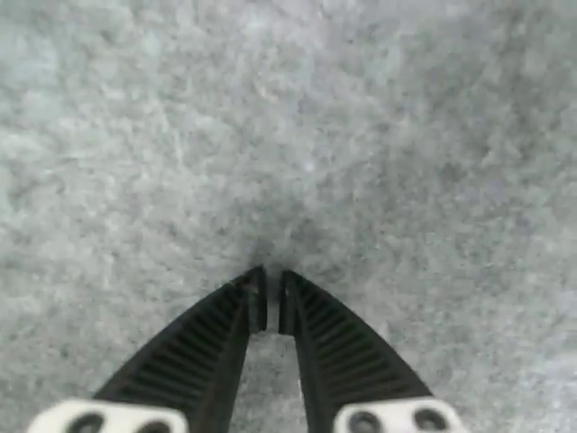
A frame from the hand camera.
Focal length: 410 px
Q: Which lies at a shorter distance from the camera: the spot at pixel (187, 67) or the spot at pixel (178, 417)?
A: The spot at pixel (178, 417).
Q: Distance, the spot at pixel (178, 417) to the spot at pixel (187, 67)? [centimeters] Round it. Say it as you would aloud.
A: Eight centimetres.
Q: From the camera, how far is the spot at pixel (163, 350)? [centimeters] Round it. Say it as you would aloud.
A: Nine centimetres.
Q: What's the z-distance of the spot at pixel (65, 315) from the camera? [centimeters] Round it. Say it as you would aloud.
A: Twelve centimetres.
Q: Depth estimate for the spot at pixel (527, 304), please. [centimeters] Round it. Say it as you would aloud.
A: Thirteen centimetres.
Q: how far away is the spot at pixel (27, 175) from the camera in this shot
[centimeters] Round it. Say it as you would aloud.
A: Eleven centimetres.
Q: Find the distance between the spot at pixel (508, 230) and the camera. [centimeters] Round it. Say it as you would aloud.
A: Twelve centimetres.
